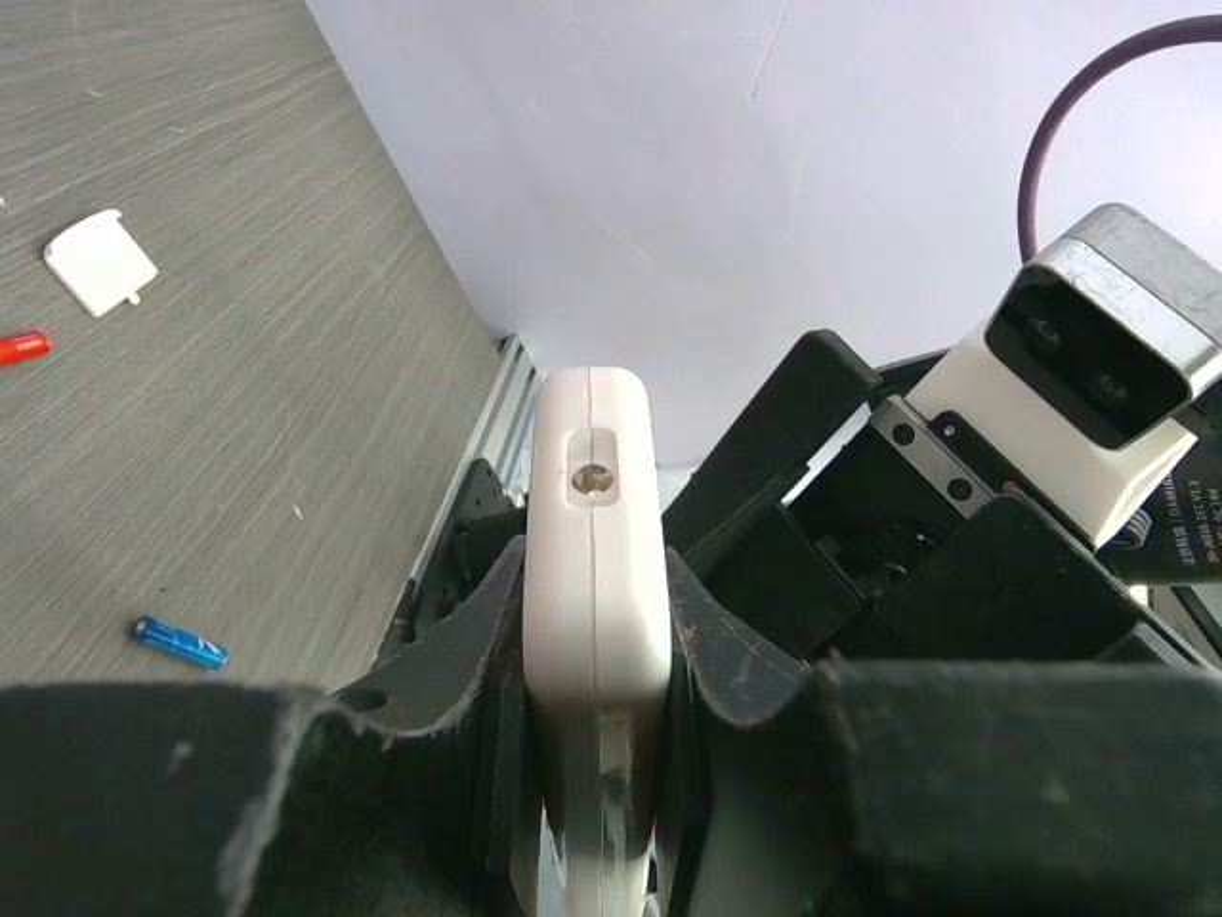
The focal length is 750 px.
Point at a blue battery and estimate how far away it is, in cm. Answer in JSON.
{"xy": [149, 631], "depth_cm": 31.1}
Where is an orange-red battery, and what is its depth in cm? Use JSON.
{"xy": [27, 344], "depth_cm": 29.3}
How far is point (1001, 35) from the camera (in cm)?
59.8
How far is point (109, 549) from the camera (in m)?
0.311
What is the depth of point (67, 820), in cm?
3.0
